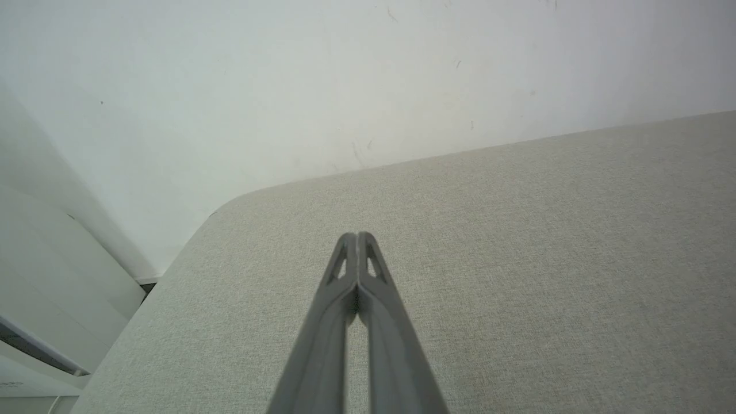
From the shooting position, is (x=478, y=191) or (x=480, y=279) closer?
(x=480, y=279)

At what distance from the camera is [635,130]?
0.406 meters

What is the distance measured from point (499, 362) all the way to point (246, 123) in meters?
0.610

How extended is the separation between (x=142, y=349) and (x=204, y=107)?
1.579 feet

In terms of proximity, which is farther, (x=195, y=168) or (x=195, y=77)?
(x=195, y=168)

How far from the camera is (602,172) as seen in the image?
0.328 m

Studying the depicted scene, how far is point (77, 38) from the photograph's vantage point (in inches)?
19.14

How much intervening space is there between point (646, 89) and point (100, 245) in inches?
54.72

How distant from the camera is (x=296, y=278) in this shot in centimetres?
29.2

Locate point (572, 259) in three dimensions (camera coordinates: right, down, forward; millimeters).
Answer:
(181, 36, 243)

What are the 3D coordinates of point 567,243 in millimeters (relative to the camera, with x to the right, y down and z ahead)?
(186, 22, 257)

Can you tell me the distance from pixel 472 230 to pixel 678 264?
16.9 cm

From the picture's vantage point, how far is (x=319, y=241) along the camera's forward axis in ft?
1.087

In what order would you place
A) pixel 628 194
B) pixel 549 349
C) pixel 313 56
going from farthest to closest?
pixel 313 56 → pixel 628 194 → pixel 549 349

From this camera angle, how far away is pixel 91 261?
701 millimetres

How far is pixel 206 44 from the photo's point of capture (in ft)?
1.653

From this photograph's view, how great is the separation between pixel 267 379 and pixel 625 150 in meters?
0.498

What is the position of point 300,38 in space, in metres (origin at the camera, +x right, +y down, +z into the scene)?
(-0.123, -0.329, 0.502)

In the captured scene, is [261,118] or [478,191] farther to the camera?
[261,118]

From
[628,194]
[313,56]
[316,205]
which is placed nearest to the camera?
[628,194]

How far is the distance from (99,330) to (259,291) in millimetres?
683

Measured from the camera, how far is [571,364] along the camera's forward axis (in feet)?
0.615

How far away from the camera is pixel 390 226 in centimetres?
32.5
